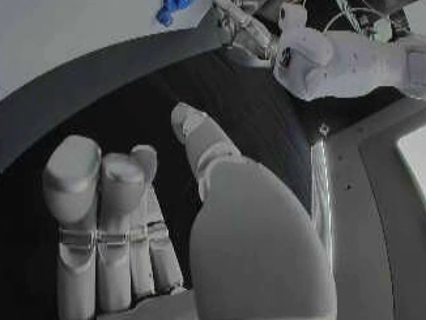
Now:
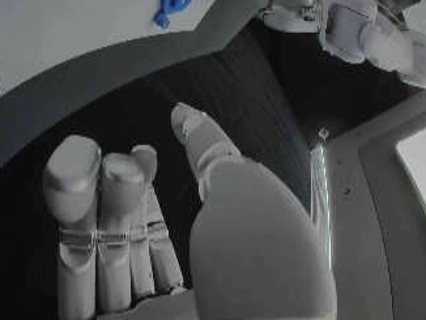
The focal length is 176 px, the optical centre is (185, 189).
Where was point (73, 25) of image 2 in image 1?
[73, 25]
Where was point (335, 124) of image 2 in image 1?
[336, 120]
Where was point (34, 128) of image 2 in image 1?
[34, 132]
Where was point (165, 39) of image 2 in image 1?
[167, 38]
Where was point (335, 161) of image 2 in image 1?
[336, 157]
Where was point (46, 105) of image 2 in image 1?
[45, 108]
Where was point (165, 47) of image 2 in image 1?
[166, 46]
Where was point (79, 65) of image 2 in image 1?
[79, 67]
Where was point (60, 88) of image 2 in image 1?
[60, 90]
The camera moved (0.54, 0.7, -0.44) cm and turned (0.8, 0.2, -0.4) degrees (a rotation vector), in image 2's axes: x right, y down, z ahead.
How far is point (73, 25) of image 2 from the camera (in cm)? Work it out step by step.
Match in image 1: (73, 25)
Lens distortion: too large to triangulate
Depth ≈ 13.0 cm
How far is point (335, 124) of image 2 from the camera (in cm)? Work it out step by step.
Match in image 1: (336, 120)
Lens distortion: too large to triangulate
Depth ≈ 227.2 cm
